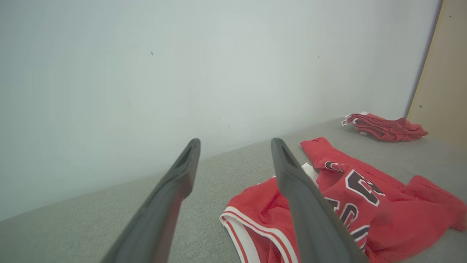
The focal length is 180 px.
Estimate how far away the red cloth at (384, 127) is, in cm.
45.0
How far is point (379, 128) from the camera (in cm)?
42.8
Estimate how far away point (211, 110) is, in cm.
54.9
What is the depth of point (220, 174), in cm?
35.2
